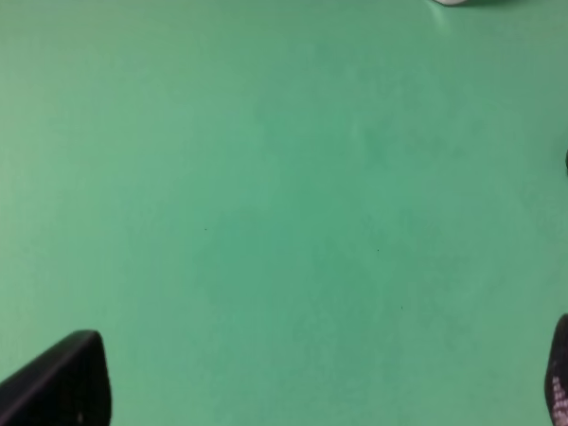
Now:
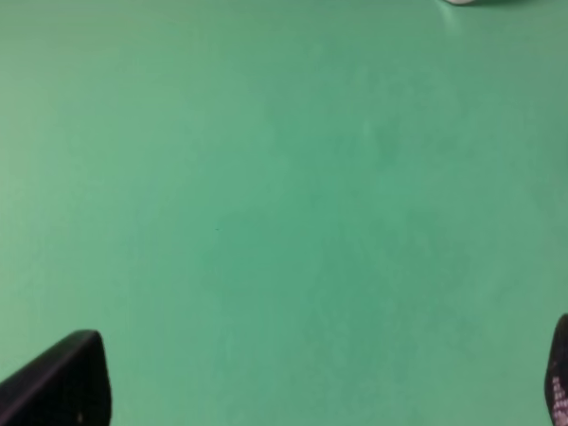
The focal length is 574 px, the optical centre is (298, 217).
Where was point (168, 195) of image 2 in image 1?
[157, 195]
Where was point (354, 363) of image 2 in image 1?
[344, 364]
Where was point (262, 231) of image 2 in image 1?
[252, 232]
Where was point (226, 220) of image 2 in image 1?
[216, 220]
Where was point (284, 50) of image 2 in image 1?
[274, 50]
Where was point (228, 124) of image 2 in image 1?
[218, 124]
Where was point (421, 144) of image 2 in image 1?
[412, 144]
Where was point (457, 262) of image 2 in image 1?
[447, 263]
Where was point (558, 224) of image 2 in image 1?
[547, 225]
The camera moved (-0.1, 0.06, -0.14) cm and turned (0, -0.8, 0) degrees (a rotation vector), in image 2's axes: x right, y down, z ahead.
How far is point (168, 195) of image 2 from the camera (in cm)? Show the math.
Same point in image 1: (157, 195)
Lens distortion: small
Corrected for the turn = (157, 195) rotated by (0, 0.8, 0) degrees = (165, 195)
Disparity in x = 165 − 168 = -3 px, too small to triangulate
Depth by eye ≈ 39.6 cm
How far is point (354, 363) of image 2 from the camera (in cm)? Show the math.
Same point in image 1: (344, 364)
Lens distortion: small
Corrected for the turn = (344, 364) rotated by (0, 0.8, 0) degrees = (352, 364)
Disparity in x = 352 − 354 = -2 px, too small to triangulate
Depth by eye ≈ 34.6 cm
